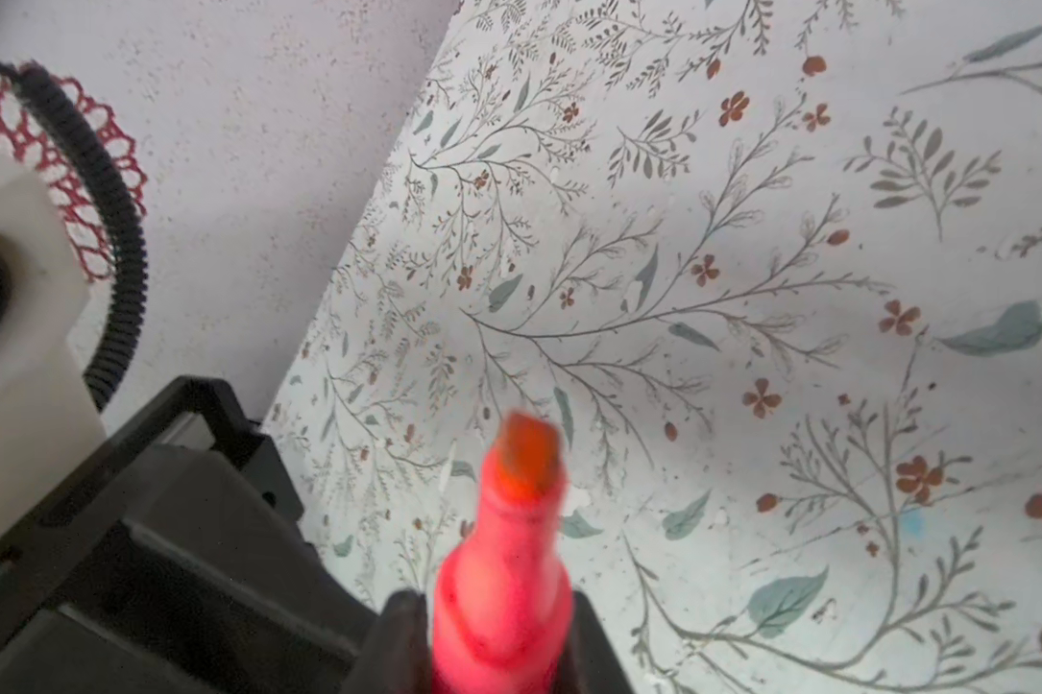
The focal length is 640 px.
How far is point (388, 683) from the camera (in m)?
0.073
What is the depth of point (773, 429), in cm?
24.0
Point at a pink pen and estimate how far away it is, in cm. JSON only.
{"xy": [505, 593], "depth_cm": 6.5}
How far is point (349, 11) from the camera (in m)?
0.675
